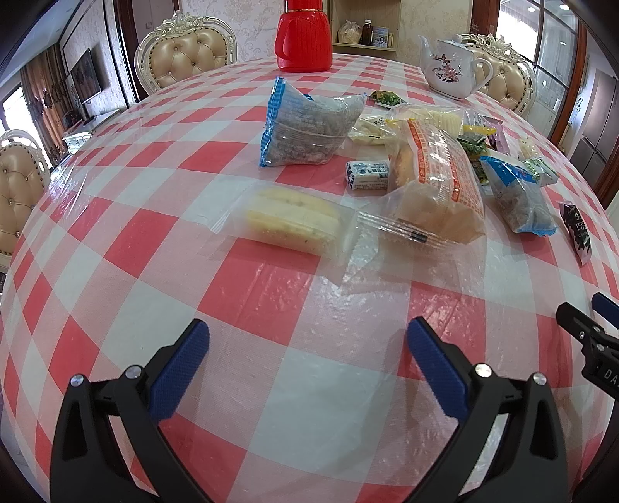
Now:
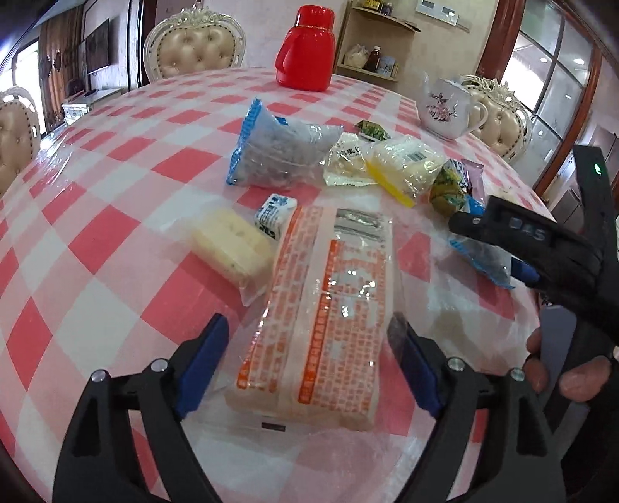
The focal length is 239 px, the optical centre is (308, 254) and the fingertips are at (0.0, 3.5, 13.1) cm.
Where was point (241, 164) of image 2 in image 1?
[273, 144]
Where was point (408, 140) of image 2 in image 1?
[426, 103]
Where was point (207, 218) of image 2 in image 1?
[257, 199]
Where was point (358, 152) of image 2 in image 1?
[380, 121]
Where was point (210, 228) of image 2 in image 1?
[265, 206]
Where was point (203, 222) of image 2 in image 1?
[254, 203]
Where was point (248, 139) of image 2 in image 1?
[277, 118]
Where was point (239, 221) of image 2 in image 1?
[291, 194]
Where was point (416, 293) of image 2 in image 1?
[473, 247]
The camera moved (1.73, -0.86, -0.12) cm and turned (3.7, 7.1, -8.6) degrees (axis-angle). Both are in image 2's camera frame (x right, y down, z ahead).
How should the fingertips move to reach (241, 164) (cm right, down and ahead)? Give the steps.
Match in image 1: (273, 144)
Lens distortion: too large to triangulate
Estimated depth ~ 18.0 cm
Right of the camera ~ -5.5 cm
Down from the camera ~ -7.4 cm
From the fingertips = (right, down, depth) - fingertips = (-5.5, -7.4, 18.0) - (0.0, 3.5, 13.1) = (-5.5, -10.9, 4.9) cm
Would closing now pinch that exact spot? no
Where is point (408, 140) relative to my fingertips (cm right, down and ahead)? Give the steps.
Match in image 1: (426, 103)
Lens distortion: too large to triangulate
Estimated depth ~ 23.6 cm
Right of the camera ~ 11.6 cm
Down from the camera ~ -13.2 cm
From the fingertips = (right, down, depth) - fingertips = (11.6, -13.2, 23.6) - (0.0, 3.5, 13.1) = (11.6, -16.7, 10.5) cm
Would closing now pinch that exact spot? no
